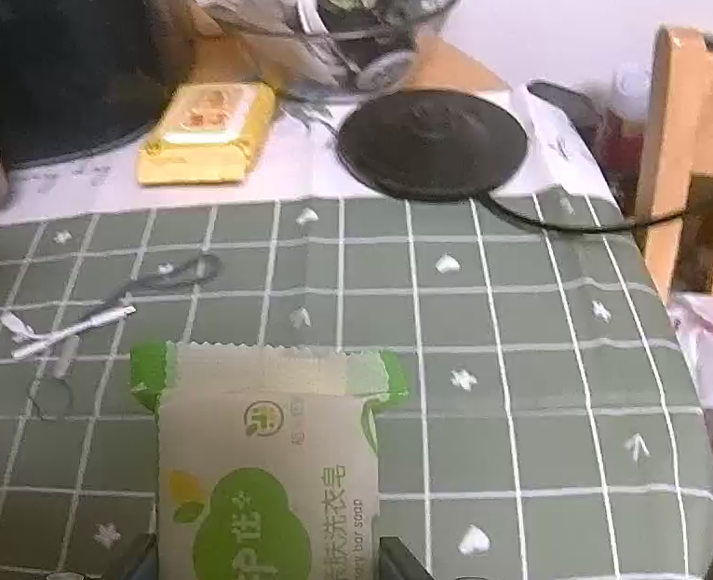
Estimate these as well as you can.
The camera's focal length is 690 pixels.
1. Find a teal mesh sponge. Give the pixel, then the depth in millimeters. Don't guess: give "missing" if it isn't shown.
missing
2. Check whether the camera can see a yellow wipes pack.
yes
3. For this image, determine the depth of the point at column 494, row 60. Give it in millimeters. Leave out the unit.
877
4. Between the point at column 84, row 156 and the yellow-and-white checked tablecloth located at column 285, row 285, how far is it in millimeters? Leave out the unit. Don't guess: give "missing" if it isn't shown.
missing
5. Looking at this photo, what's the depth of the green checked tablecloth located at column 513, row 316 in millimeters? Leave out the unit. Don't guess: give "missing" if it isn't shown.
430
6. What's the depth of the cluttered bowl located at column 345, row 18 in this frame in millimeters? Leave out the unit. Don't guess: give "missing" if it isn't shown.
518
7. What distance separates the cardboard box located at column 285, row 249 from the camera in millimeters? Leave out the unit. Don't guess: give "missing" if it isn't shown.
missing
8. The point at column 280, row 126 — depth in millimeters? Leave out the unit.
592
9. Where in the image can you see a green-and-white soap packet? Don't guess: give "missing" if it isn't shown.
column 269, row 521
